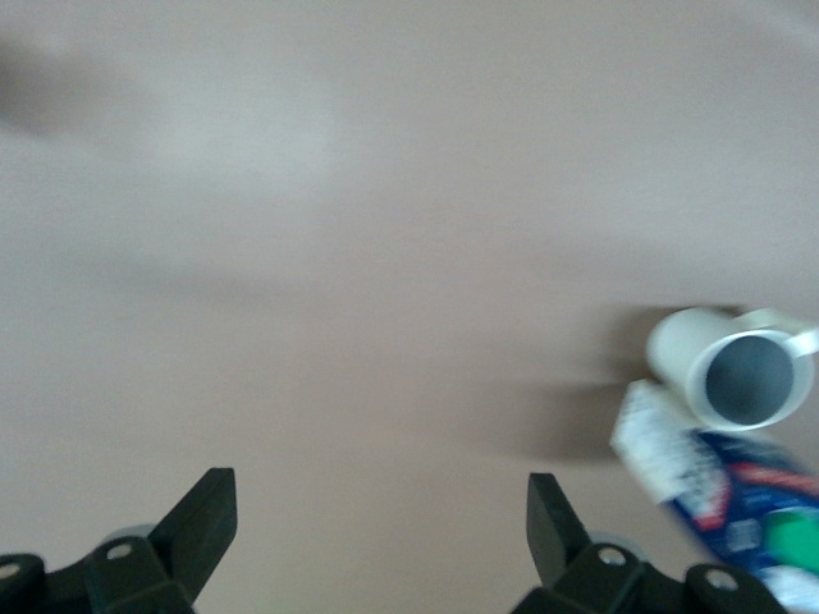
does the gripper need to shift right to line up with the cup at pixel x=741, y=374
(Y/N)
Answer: Y
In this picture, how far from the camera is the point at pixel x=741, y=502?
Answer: 332 mm, roughly.
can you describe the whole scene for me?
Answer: a mostly bare, pale surface fills the view, with a few soft shadows on it. on the right there's a white mug with a grey inside, next to a box printed in blue, white, red and green. two black gripper fingers poke in from the bottom.
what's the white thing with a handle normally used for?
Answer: it's normally used for drinking things like coffee or tea.
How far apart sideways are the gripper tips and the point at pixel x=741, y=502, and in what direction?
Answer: Best guess: 232 mm to the right.
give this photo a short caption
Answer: items at the edge of a pale surface
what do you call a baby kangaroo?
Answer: a baby kangaroo is called a joey.
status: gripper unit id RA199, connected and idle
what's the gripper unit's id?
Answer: the gripper unit's id is RA199.
